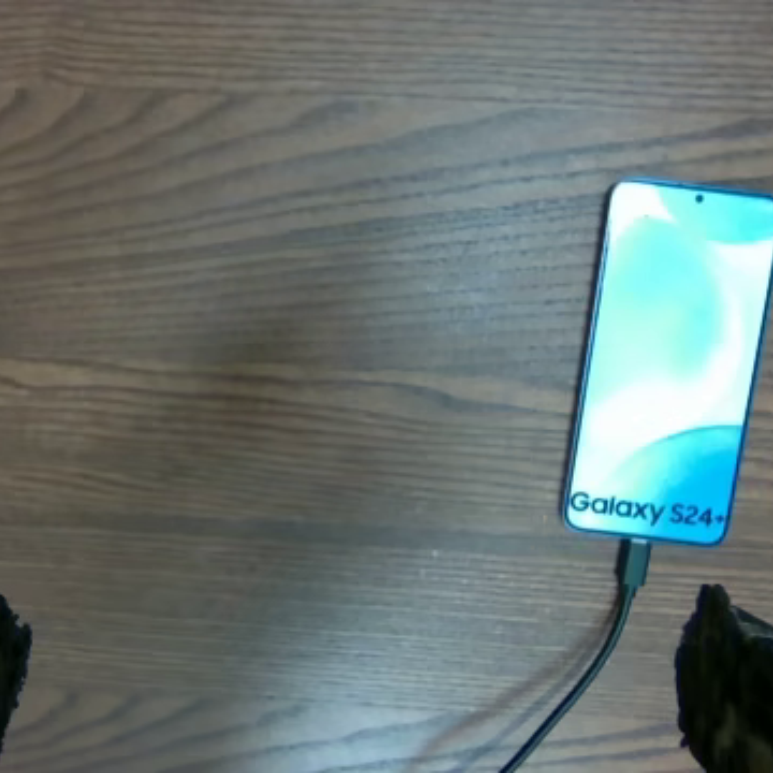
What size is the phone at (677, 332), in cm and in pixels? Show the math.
True size ≈ 15.7 cm
Opposite edges: (646, 538), (699, 188)
Size in pixels = √((699 − 646)² + (538 − 188)²) = 354 px
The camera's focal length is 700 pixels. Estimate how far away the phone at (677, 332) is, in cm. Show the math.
Distance from the camera = focal length × true size / size in pixels = 700 × 15.7 / 354 = 31.0 cm
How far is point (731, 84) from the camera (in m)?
0.30
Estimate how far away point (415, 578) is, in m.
0.33
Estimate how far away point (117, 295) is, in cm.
31.9
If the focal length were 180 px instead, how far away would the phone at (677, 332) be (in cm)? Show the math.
Distance from the camera = focal length × true size / size in pixels = 180 × 15.7 / 354 = 8.0 cm
